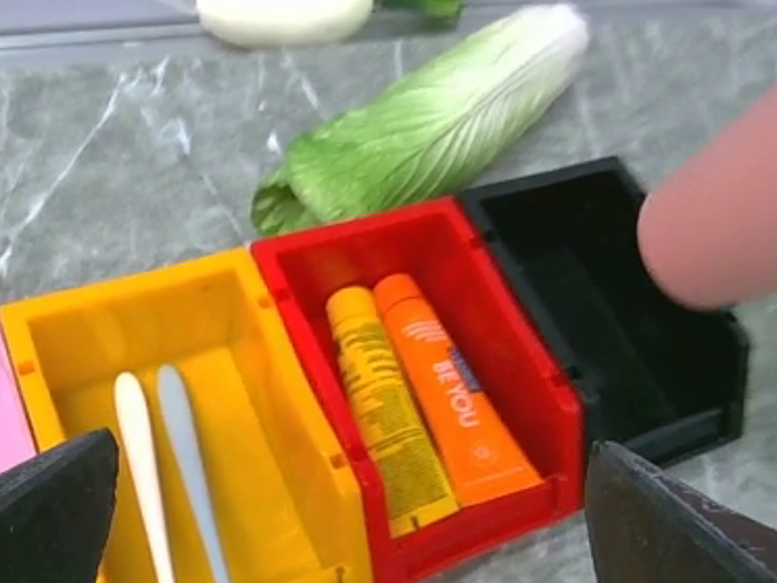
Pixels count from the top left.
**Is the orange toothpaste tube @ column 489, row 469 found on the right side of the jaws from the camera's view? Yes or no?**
Yes.

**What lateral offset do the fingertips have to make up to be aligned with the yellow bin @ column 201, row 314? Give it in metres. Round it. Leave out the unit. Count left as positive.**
+0.09

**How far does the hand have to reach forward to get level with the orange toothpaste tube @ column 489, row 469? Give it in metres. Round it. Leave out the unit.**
0.14

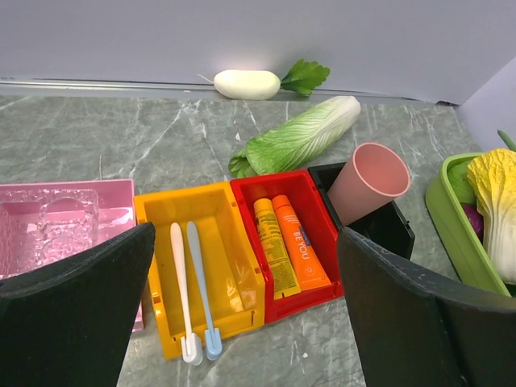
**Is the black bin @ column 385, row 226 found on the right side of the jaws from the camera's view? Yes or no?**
Yes.

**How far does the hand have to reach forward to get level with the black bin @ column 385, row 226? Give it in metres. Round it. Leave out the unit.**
0.20

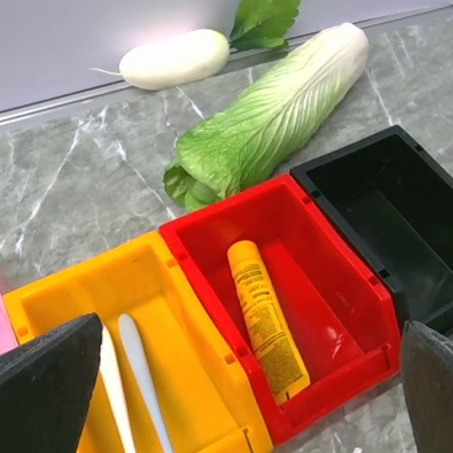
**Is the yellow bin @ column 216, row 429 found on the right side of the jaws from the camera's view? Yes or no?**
No.

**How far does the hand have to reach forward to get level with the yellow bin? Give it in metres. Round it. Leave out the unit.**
0.08

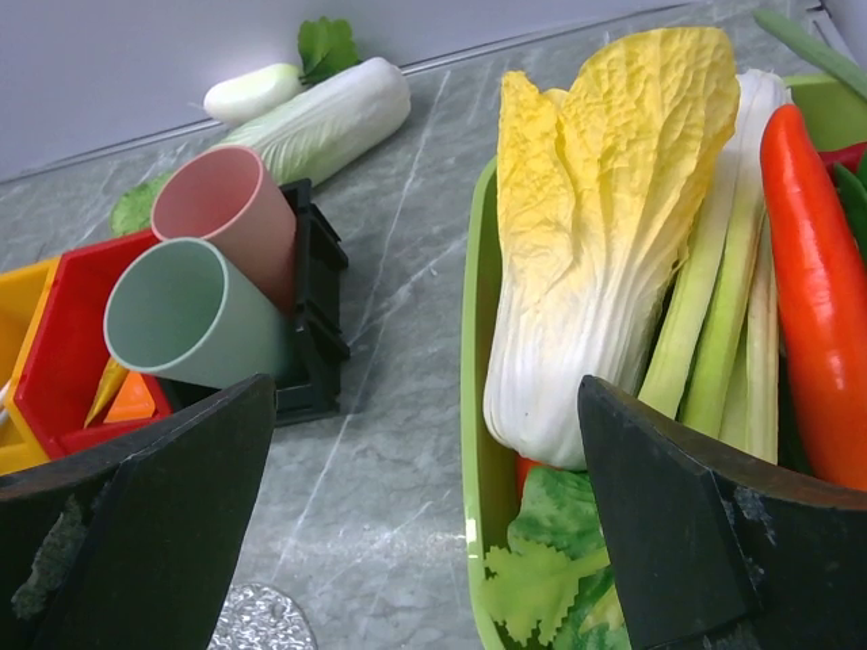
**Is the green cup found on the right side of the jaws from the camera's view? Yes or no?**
No.

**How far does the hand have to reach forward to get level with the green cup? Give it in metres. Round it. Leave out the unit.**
0.15

